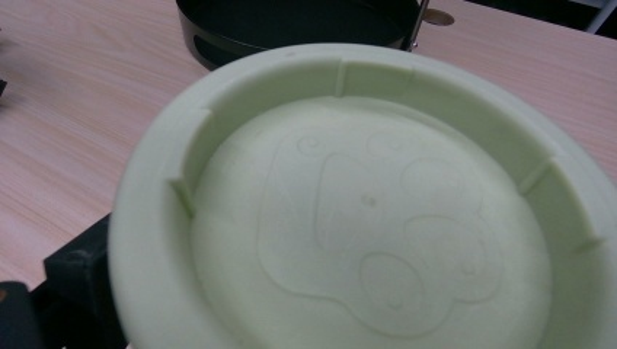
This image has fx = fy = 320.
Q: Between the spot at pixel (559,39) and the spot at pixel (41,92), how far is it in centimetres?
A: Looks like 56.7 centimeters.
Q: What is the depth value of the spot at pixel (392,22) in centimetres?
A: Its depth is about 38.4 centimeters.
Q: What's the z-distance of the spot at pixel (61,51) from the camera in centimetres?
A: 29.9 centimeters from the camera.
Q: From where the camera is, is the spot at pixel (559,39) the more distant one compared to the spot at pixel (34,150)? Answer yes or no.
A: Yes.
